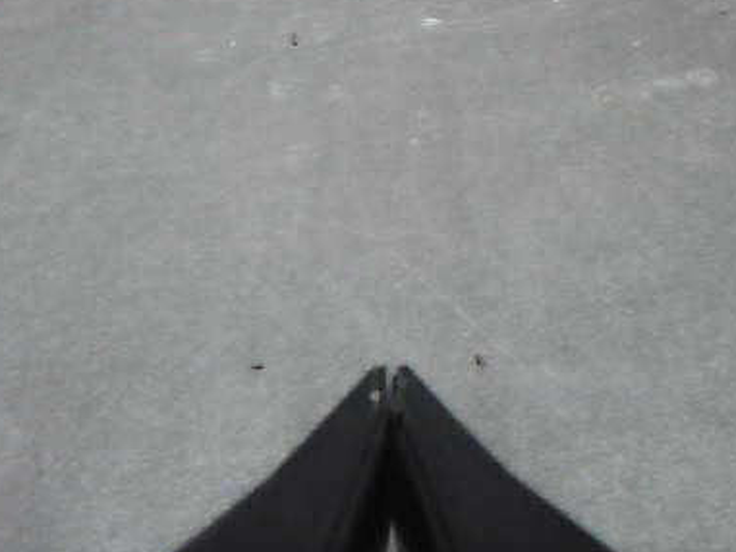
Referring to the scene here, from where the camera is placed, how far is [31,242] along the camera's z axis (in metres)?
0.344

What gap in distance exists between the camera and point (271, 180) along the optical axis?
0.365m

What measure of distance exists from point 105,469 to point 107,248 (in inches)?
4.17

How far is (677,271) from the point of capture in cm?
30.5

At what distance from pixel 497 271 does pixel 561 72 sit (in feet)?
0.495

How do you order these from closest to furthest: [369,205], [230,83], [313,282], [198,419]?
1. [198,419]
2. [313,282]
3. [369,205]
4. [230,83]

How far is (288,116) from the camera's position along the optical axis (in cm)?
40.2

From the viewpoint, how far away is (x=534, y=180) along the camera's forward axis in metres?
0.352

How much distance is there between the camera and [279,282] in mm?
315

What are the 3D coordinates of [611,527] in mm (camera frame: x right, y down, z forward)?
(63, 66, 233)

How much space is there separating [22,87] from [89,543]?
279 mm

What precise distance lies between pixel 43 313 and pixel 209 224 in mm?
69

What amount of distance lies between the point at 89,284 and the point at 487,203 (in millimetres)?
152

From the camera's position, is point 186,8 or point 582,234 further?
point 186,8

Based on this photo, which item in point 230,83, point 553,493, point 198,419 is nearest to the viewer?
point 553,493

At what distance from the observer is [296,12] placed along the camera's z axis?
0.491m

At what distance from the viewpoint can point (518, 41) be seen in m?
0.445

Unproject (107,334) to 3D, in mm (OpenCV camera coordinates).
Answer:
(-88, 20, 302)

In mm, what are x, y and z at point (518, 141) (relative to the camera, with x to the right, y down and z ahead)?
(65, -58, 374)

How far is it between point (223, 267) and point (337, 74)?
0.149 metres

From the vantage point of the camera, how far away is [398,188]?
35.3 cm

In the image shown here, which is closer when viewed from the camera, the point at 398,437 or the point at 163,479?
the point at 398,437

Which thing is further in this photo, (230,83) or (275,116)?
(230,83)
